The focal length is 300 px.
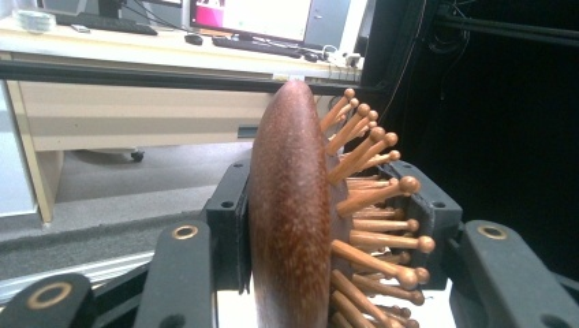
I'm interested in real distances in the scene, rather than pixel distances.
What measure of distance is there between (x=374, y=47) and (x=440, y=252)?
130.5 cm

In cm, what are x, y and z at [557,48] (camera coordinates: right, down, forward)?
(84.4, -36.1, 92.3)

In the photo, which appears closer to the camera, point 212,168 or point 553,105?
point 553,105

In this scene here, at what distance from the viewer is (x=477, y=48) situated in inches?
45.84

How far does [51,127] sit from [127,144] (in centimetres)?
25.6

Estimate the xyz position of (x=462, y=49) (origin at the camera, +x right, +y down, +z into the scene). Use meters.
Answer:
(0.716, -0.469, 1.212)

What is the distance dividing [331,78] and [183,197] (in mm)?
962

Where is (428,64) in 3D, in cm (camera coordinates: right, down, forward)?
(59.7, -42.3, 126.3)

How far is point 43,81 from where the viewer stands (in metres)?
0.729

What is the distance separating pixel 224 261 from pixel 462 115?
141.7cm

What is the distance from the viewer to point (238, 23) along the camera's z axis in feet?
4.859

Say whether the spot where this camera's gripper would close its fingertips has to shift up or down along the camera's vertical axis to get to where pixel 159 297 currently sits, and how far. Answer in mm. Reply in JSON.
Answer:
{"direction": "down", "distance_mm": 17}

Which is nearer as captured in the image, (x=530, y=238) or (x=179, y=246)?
(x=179, y=246)

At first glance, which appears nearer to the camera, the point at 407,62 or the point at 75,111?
the point at 75,111

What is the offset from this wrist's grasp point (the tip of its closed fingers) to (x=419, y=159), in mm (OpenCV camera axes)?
(635, -27, 1342)

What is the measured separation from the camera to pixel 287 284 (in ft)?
0.209

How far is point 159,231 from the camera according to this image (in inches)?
50.22

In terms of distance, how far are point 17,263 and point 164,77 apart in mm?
854

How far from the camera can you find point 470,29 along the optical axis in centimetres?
109.0

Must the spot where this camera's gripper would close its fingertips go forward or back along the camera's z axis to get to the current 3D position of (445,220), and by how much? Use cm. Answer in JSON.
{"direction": "back", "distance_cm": 3.4}

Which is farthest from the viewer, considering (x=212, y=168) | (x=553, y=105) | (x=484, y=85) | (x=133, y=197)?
(x=212, y=168)

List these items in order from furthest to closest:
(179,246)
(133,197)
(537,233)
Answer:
(133,197) > (537,233) > (179,246)

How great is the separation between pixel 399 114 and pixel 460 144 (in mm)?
289

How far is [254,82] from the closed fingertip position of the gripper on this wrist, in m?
0.938

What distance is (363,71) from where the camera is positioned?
1.288 metres

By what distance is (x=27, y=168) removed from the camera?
1.078 meters

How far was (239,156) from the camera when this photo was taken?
2.007 m
